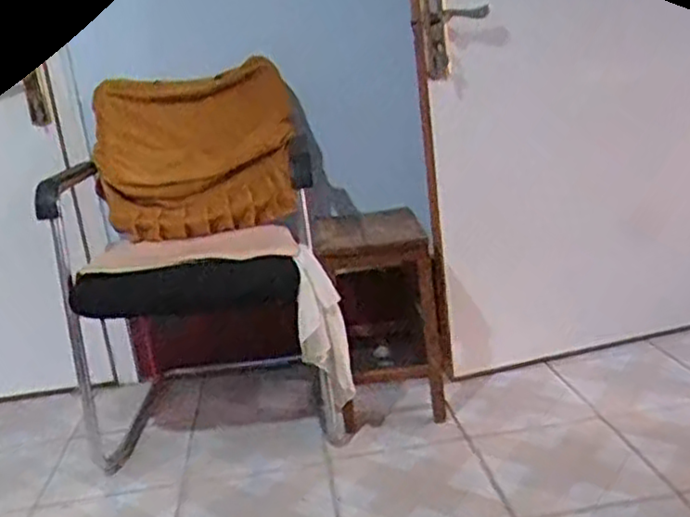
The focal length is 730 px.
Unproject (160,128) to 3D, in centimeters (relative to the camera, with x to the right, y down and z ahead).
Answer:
(-42.2, -29.9, 167.4)

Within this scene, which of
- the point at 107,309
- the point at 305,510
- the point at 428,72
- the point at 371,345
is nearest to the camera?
the point at 305,510

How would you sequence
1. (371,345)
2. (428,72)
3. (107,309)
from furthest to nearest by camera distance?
1. (371,345)
2. (107,309)
3. (428,72)

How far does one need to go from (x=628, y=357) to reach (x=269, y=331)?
2.449ft

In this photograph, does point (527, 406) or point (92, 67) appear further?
point (92, 67)

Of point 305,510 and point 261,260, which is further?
point 261,260

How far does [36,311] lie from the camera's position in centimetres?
188.3

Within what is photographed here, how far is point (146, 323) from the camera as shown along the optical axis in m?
1.675

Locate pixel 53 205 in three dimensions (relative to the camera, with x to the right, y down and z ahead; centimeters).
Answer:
(-55.2, -10.1, 138.0)

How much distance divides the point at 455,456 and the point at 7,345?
1.213 meters

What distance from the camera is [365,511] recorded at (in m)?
1.243

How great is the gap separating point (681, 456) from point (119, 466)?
1.058 meters

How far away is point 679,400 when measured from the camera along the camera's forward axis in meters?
1.360

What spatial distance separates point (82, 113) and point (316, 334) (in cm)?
87.9

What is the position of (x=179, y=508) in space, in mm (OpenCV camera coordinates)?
(-301, 454, 1327)

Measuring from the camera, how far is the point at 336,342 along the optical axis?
4.688 ft

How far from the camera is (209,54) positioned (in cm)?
179.2

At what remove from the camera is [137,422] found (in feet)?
5.483

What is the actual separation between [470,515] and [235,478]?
1.554 ft

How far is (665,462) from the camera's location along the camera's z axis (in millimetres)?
1257

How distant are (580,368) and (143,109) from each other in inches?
44.15

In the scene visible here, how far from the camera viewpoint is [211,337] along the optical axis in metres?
1.659

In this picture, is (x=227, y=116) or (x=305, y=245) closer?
(x=305, y=245)
